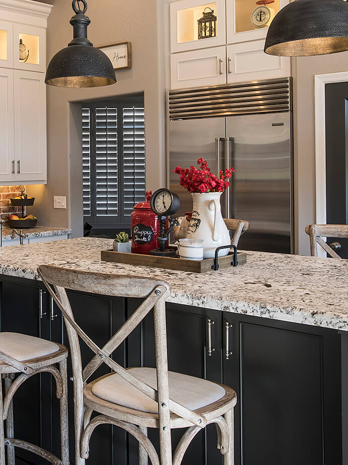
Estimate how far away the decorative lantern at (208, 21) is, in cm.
477.3
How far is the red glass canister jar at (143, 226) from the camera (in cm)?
268.6
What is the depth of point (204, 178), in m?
2.482
